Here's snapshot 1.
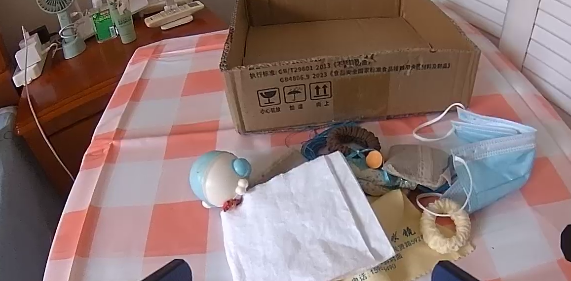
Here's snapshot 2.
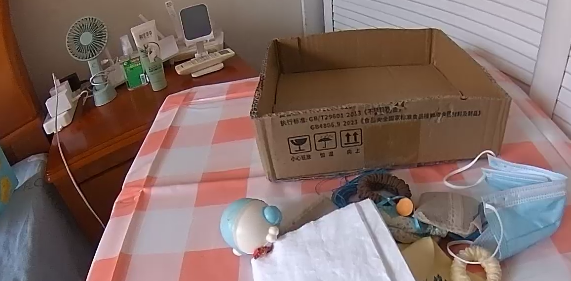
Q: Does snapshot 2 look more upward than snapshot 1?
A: yes
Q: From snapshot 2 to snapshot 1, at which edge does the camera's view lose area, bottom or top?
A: top
